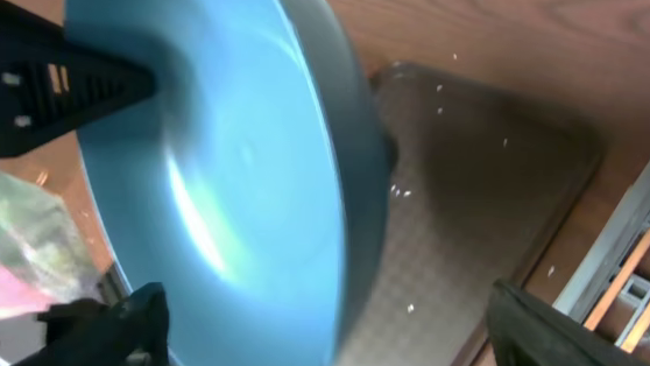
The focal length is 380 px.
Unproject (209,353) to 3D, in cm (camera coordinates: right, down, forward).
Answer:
(-5.3, 7.8, 17.5)

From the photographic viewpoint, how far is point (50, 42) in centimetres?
17.9

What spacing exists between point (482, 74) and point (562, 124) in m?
0.12

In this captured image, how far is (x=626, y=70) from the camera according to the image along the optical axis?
38.7 cm

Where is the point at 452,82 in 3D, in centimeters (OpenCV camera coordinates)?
(16.5, -13.0, 48.1)

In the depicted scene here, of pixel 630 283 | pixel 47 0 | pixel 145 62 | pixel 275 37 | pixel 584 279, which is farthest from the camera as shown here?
pixel 47 0

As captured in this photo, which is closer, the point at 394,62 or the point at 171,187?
the point at 171,187

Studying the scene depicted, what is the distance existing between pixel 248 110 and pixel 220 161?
4.0cm

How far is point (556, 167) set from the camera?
1.241ft

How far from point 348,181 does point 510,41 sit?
1.566ft

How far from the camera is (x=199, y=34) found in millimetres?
179

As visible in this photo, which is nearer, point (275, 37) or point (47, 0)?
point (275, 37)

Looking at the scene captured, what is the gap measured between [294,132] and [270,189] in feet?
0.11

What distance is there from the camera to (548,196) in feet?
1.21

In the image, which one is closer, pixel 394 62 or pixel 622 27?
pixel 622 27

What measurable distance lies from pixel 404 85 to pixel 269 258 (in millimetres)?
402

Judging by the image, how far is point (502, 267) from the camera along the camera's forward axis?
0.36 meters

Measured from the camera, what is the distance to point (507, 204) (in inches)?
15.19

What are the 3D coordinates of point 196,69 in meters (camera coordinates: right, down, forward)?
(-0.066, -0.058, 0.193)

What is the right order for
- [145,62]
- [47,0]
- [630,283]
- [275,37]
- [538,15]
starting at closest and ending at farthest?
[275,37] → [145,62] → [630,283] → [538,15] → [47,0]

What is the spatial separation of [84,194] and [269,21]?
0.83m

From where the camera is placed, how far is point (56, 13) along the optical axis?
810mm

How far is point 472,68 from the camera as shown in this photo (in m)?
0.48
